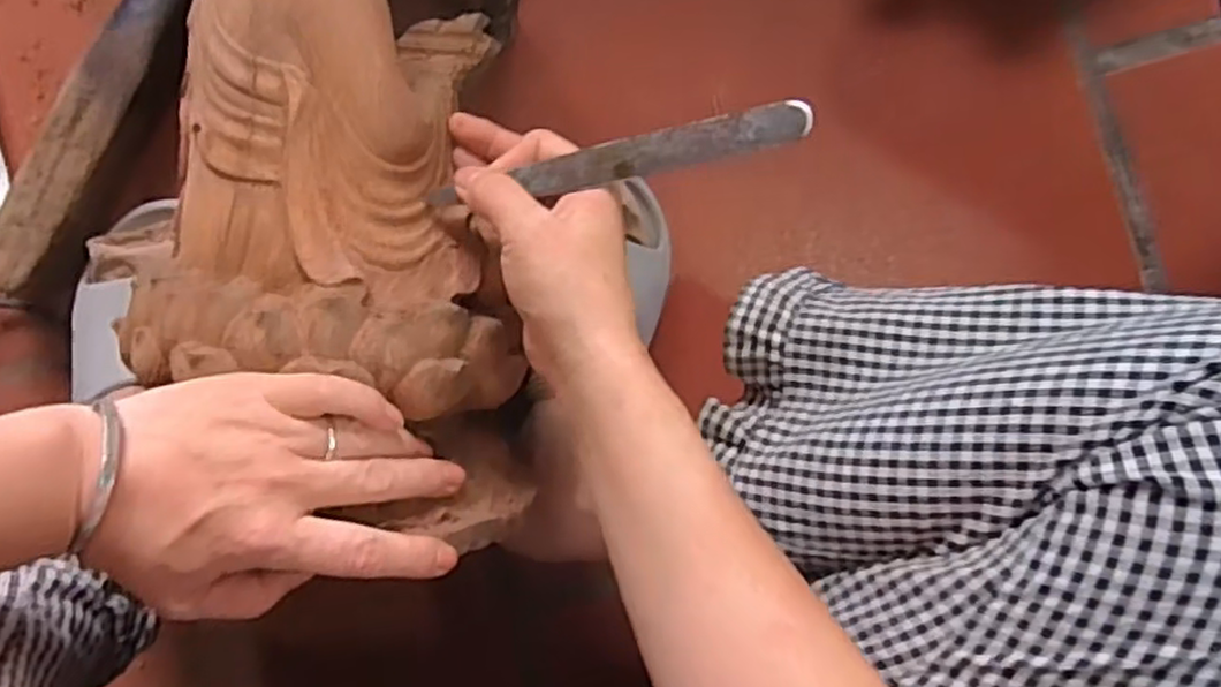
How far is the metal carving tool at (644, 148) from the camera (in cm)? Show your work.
Edges: (520, 187), (815, 114)
True size parallel to the image plane ≈ 13.7 cm
Size in the image = √((815 − 520)² + (187 − 114)²) = 304 px
Focal length ≈ 840 px
Distance = focal length × true size ÷ size in the image = 840 × 13.7 ÷ 304 = 37.9 cm
